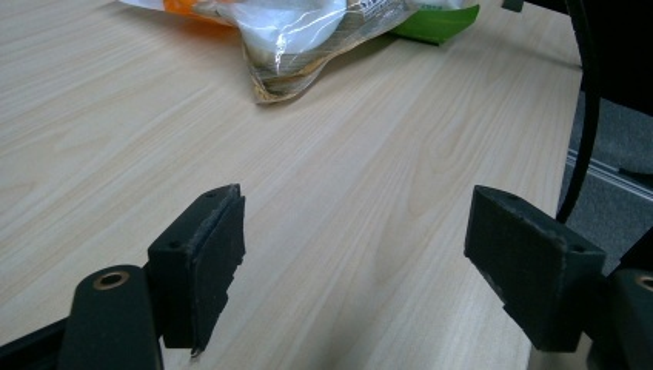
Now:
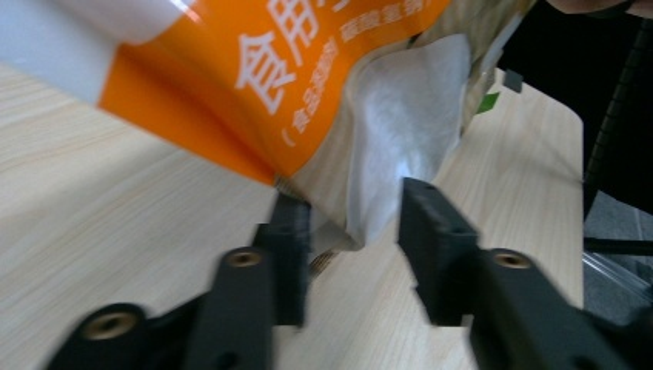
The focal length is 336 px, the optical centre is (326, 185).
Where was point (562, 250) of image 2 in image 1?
[548, 137]
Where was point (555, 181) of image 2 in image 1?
[549, 83]
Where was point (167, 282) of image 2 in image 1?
[199, 174]
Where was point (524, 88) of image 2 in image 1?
[525, 7]
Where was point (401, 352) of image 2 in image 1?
[383, 212]
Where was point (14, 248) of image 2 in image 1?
[95, 158]
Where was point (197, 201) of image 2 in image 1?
[217, 121]
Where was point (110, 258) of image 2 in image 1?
[158, 161]
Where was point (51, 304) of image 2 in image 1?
[123, 189]
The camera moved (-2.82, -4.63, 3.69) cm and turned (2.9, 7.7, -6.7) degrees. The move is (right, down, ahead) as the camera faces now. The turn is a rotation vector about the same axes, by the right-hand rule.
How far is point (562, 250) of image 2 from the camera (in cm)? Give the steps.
Match in image 1: (548, 137)
Lens distortion: small
Corrected for the turn = (548, 137) rotated by (-2.9, -7.7, 6.7) degrees = (490, 179)
Parallax in x = 490 - 562 = -72 px
Pixels from centre = 490 - 326 = 164 px
Depth = (focal length · move right - pixels from centre · move ahead) / parallax = (336 · (-2.82) - 164 · 3.69) / (-72) = (-947.52 - 605.16) / (-72) = -1552.68 / (-72) = 21.6 cm
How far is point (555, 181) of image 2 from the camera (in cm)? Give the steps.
Match in image 1: (549, 83)
Lens distortion: small
Corrected for the turn = (549, 83) rotated by (-2.9, -7.7, 6.7) degrees = (495, 130)
Parallax in x = 495 - 555 = -60 px
Pixels from centre = 495 - 326 = 169 px
Depth = (focal length · move right - pixels from centre · move ahead) / parallax = (336 · (-2.82) - 169 · 3.69) / (-60) = (-947.52 - 623.61) / (-60) = -1571.13 / (-60) = 26.2 cm
